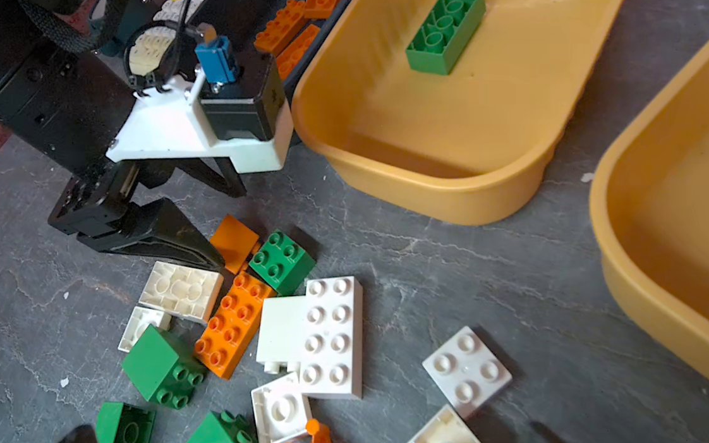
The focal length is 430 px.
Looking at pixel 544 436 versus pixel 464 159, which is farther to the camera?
pixel 464 159

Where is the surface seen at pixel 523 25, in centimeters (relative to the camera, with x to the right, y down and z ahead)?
(12.2, -13.5, 33.2)

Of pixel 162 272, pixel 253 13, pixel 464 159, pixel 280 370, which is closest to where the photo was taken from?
pixel 280 370

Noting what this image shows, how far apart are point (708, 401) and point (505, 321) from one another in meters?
0.083

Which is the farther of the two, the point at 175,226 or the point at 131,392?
the point at 131,392

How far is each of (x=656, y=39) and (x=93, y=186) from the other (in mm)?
354

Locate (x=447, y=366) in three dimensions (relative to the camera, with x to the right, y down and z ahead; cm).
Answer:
(4.7, 7.1, 23.3)

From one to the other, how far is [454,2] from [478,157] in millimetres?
126

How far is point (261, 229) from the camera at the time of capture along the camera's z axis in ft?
1.076

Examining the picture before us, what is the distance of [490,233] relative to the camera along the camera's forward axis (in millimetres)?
271

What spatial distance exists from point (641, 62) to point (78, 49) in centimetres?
32.8

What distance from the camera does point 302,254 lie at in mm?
283

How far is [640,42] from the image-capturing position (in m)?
0.299

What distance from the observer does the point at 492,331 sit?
245mm

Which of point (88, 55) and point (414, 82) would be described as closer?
point (88, 55)

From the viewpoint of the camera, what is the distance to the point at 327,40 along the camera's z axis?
301 millimetres

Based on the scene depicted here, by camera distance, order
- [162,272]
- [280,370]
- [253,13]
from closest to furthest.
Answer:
[280,370] < [162,272] < [253,13]

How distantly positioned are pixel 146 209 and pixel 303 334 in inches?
4.52

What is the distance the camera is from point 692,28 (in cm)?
29.2

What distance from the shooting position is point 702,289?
223 millimetres

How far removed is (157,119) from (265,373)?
16.1 cm

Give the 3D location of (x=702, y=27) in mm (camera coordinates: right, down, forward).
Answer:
(212, -112, 291)

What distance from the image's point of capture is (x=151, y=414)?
278 mm
